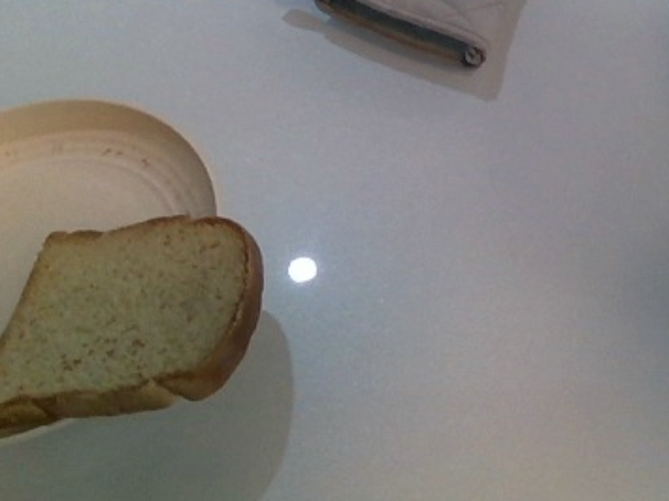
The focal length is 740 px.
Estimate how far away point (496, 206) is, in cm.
49.2
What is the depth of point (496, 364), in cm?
42.9
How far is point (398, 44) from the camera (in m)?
0.58
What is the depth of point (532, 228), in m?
0.49
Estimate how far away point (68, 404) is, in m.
0.35
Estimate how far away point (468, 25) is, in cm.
54.4
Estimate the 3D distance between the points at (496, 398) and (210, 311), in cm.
16.5
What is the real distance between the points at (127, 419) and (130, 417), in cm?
0.2
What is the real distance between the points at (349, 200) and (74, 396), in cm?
20.1
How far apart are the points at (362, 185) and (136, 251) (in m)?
0.16
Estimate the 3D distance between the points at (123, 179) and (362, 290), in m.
0.18
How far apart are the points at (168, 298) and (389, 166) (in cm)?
18.4
